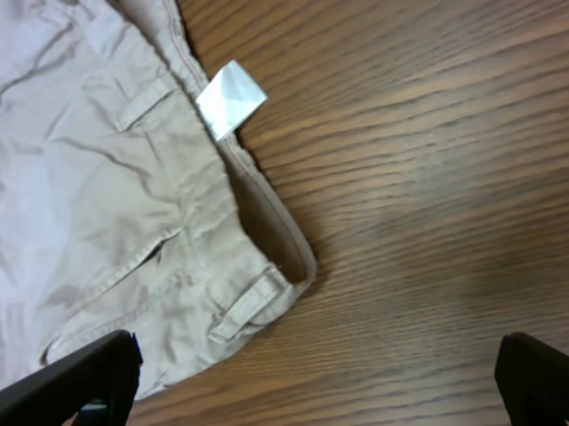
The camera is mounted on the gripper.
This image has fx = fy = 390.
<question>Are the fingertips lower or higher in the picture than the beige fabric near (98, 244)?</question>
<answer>Lower</answer>
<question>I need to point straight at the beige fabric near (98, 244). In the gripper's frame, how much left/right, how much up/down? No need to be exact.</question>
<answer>16 centimetres left; 6 centimetres down</answer>
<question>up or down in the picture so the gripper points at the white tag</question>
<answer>Up</answer>
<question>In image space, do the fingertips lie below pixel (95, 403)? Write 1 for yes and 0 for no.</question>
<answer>0</answer>
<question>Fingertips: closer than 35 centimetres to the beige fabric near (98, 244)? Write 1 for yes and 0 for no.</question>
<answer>1</answer>
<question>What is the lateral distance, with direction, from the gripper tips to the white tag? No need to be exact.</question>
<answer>6 centimetres left</answer>
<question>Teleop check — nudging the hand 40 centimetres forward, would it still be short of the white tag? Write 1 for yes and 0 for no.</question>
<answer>0</answer>
